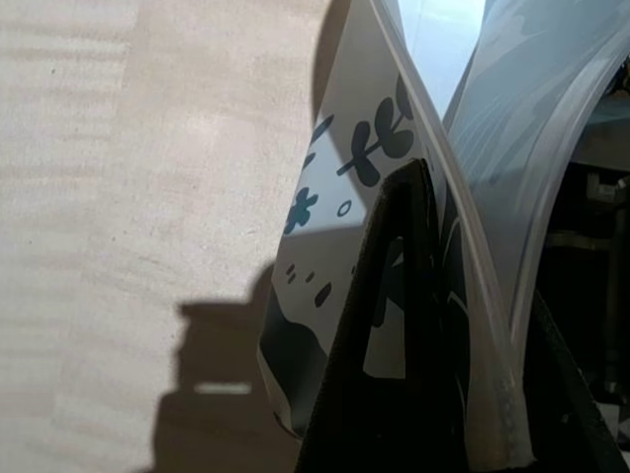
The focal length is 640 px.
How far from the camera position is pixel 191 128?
21.4cm

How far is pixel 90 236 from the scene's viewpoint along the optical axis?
0.683 ft

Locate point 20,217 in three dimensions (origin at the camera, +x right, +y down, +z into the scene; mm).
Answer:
(-91, -6, 208)

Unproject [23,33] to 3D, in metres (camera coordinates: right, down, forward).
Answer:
(-0.094, -0.066, 0.215)

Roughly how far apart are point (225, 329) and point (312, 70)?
9.0 cm

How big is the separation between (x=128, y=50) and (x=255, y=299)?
9.2 centimetres

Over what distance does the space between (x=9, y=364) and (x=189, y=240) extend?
0.063 m

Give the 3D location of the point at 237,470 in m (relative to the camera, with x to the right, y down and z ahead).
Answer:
(-0.023, 0.070, 0.202)

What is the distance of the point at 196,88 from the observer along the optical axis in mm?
216

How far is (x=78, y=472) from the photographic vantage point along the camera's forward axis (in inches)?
7.85

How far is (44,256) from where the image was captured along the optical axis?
20.7 centimetres

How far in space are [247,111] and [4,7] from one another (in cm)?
8.5

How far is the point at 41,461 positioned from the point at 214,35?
0.466ft

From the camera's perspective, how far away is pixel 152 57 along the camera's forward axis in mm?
216

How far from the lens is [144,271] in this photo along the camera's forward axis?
0.207 m

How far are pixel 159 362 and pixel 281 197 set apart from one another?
0.063 m

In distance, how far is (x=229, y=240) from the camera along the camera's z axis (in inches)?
8.26

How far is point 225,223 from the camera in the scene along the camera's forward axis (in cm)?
21.0
